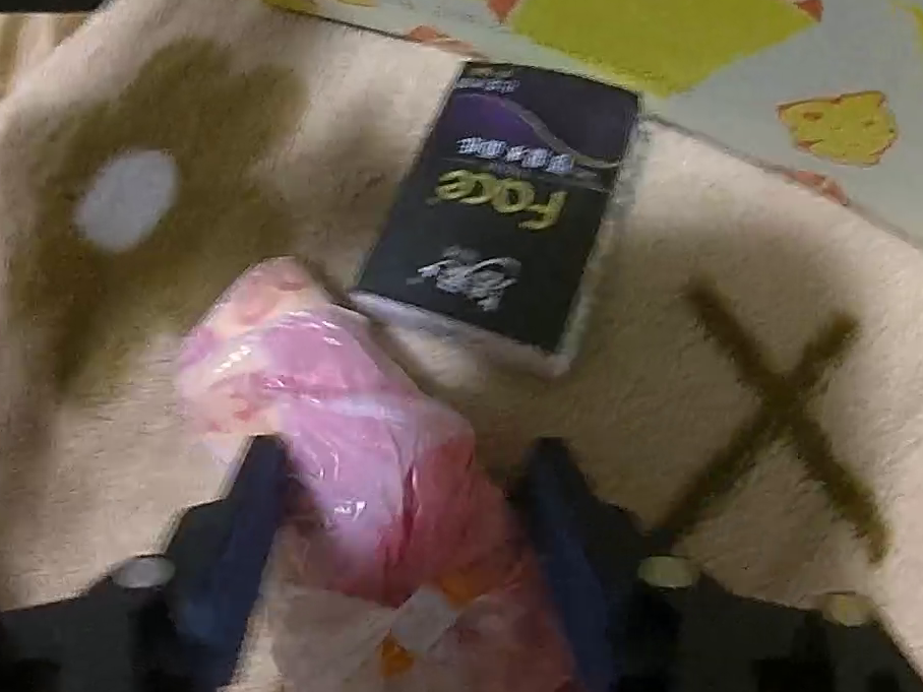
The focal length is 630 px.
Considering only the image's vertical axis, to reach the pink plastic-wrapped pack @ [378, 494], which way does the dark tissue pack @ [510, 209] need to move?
down
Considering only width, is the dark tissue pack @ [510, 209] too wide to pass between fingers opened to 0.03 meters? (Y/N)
Y
